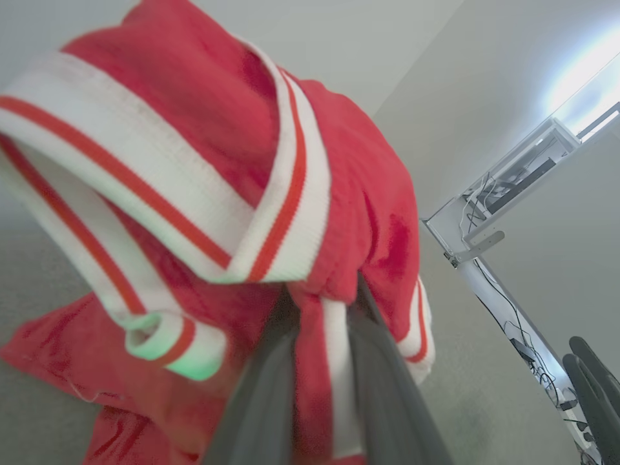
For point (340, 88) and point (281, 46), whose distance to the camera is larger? point (340, 88)
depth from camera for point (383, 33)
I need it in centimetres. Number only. 40.0
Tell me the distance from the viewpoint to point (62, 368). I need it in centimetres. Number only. 17.8
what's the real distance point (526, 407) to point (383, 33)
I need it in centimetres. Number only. 57.1
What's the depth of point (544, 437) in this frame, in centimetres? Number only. 43.0
